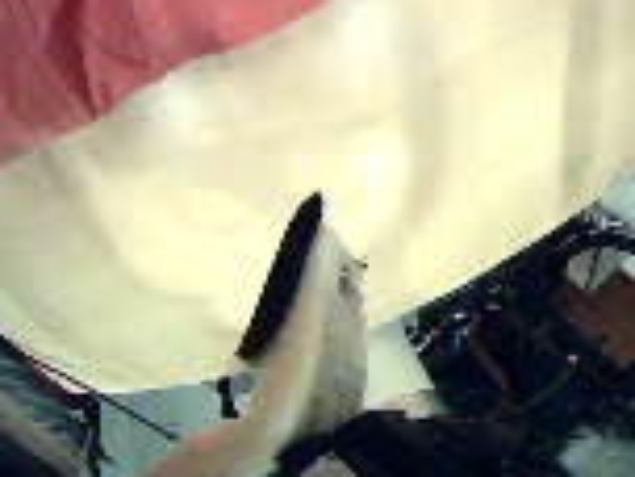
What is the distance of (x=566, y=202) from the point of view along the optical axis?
29.6cm

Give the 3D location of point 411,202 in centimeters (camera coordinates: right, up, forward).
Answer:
(6.9, 2.4, 23.5)

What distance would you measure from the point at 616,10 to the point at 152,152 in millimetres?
368

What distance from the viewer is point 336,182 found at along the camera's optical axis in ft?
0.684

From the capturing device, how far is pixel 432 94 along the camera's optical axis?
17.3 cm

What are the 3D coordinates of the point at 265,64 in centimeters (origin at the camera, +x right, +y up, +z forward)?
(-3.1, 8.3, 14.9)

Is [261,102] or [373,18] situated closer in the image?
[373,18]

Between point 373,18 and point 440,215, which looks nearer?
point 373,18

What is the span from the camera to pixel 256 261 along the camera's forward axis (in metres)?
0.247

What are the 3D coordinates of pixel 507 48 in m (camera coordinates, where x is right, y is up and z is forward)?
(0.121, 0.118, 0.154)

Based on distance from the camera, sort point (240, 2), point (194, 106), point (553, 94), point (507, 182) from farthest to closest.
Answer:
point (507, 182), point (553, 94), point (194, 106), point (240, 2)

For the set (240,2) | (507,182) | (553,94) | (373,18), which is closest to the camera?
(240,2)

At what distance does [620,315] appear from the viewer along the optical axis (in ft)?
3.872

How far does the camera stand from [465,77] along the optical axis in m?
0.167

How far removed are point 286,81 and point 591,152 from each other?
320 mm

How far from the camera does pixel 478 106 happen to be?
0.185 metres

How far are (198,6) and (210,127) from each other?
0.250ft

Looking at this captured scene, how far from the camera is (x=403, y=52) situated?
0.151 meters

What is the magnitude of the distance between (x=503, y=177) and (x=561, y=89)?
9.3cm

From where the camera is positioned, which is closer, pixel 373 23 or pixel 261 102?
pixel 373 23

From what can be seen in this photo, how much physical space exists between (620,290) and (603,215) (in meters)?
1.325

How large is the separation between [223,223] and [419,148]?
0.139 meters

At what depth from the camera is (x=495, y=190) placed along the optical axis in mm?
248
